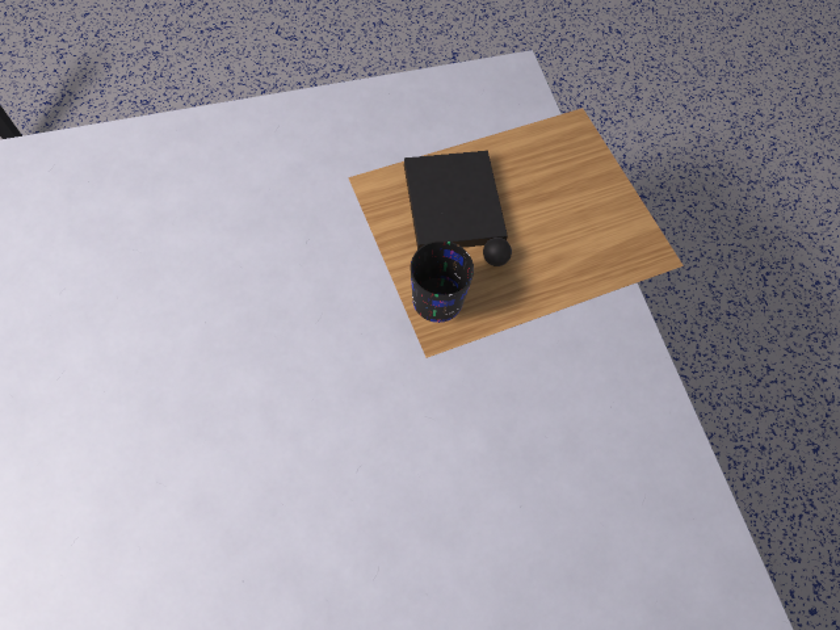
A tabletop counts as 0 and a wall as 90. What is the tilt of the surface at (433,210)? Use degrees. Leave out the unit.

0

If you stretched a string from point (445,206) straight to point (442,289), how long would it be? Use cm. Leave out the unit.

13

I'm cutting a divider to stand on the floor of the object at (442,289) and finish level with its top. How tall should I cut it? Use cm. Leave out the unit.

9

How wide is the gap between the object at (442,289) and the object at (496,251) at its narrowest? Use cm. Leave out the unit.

5

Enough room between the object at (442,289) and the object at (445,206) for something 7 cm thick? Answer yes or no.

no

